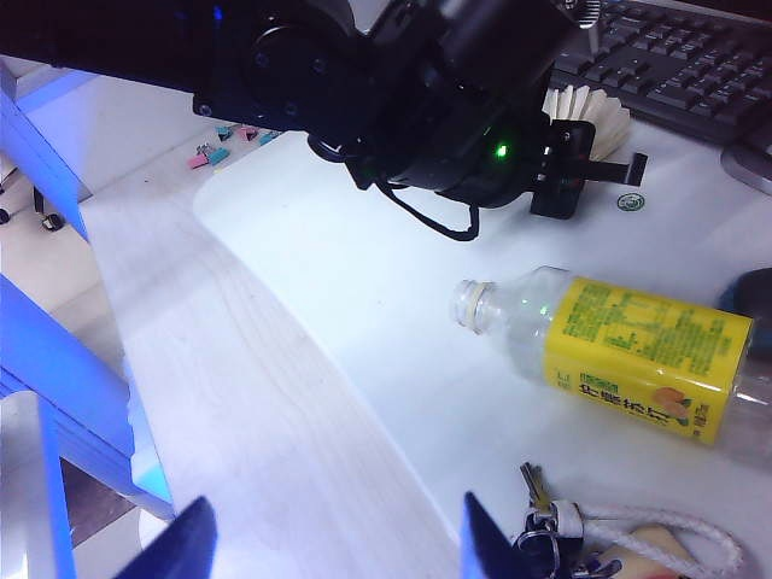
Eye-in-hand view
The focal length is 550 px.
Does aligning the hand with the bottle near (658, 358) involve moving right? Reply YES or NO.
YES

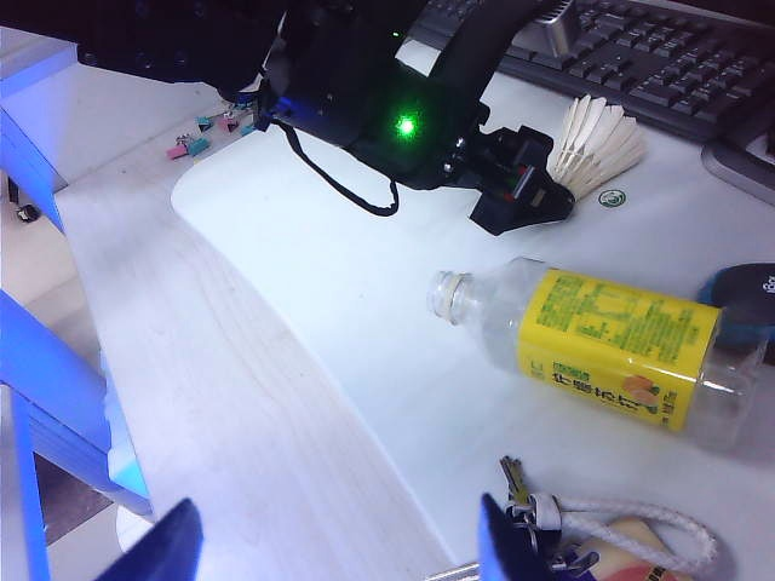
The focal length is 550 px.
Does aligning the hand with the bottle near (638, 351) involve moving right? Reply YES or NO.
YES

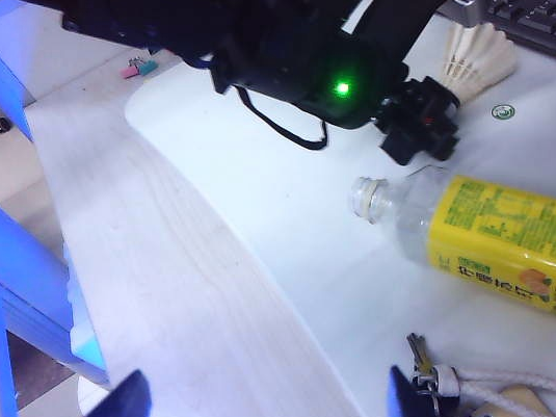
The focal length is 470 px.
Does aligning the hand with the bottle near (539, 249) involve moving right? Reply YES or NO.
YES

